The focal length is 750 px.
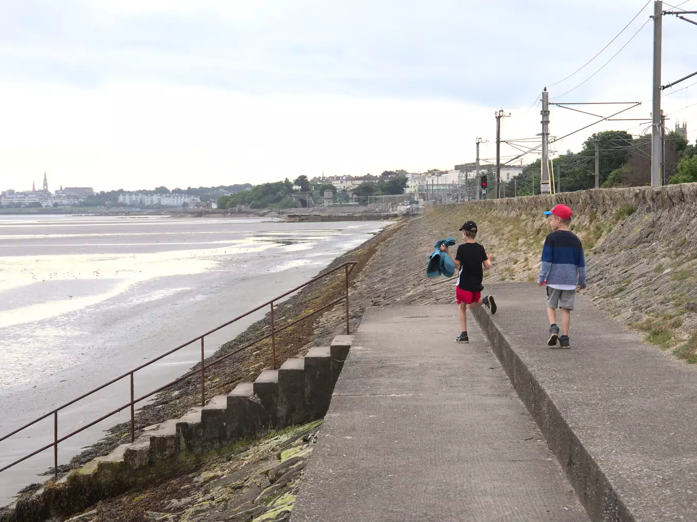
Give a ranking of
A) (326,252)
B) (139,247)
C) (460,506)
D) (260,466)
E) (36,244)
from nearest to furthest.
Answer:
(460,506), (260,466), (326,252), (139,247), (36,244)

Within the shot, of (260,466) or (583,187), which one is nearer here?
(260,466)

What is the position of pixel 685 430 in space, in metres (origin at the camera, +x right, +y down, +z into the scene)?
(1.86, 0.94, 4.19)

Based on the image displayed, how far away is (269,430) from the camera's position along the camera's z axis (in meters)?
7.79

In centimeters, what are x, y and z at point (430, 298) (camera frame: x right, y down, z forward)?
(156, 71, 1430)

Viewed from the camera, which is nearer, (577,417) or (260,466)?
(577,417)

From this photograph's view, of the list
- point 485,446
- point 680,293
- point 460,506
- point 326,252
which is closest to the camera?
point 460,506

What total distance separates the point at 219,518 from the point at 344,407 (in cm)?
126

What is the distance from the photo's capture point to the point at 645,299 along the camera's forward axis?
8.13 metres

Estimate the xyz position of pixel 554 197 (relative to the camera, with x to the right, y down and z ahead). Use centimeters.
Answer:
(534, -165, 1958)

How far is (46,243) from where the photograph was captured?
70.8 meters

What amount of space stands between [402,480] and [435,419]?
1.18 m

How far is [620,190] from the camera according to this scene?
12.7 m

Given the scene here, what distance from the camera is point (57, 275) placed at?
115 ft

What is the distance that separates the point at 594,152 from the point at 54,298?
5733 cm

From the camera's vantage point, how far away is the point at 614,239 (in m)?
11.6

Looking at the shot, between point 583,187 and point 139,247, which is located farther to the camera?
point 583,187

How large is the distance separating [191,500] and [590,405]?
3.64 metres

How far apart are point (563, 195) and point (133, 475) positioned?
12681 mm

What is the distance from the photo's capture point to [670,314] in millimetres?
7218

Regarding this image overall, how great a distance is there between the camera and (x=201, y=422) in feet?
26.2

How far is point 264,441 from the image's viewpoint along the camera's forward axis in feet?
25.0

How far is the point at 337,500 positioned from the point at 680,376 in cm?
291
